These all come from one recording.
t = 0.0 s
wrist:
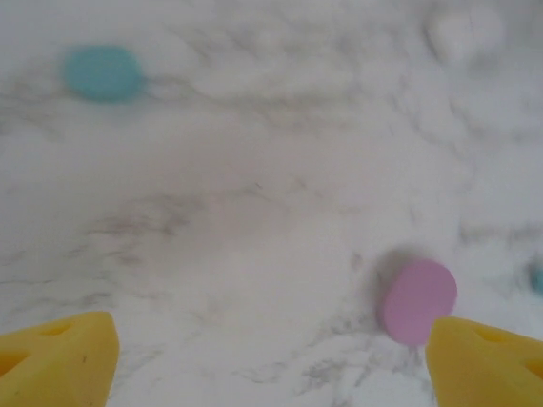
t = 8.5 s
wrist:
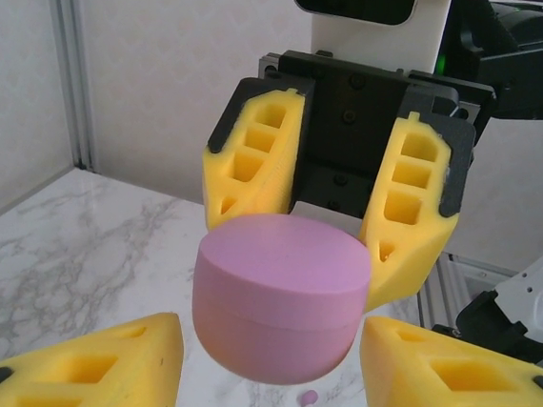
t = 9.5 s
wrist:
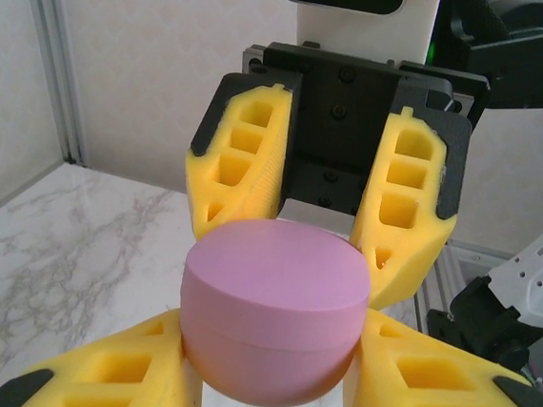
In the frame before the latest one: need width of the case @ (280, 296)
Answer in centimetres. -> 3.7 cm.
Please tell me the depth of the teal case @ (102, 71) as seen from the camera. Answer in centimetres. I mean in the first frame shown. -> 28.0 cm.
